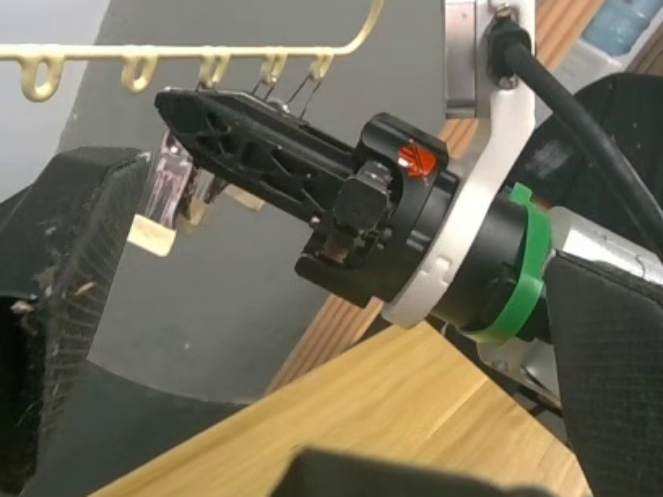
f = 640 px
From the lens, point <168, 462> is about 419 millimeters away.
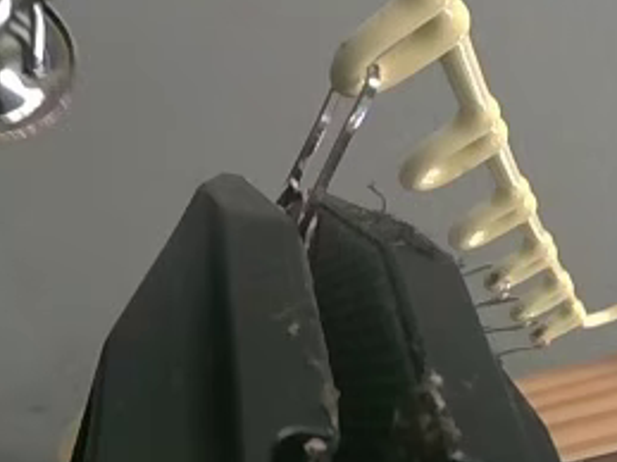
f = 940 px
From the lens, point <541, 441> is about 73 millimeters away.
